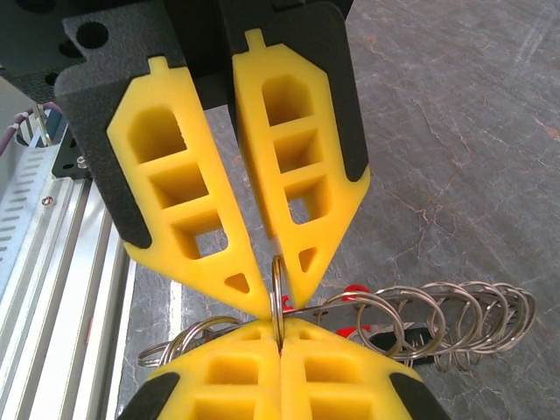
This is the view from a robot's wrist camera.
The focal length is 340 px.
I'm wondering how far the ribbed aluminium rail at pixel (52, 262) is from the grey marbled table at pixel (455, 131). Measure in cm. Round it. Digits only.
39
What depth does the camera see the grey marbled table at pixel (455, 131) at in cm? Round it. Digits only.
33
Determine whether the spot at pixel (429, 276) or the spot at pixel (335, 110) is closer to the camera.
spot at pixel (335, 110)
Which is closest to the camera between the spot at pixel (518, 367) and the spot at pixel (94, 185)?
spot at pixel (518, 367)
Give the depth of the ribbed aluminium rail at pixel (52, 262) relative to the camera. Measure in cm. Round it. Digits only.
29
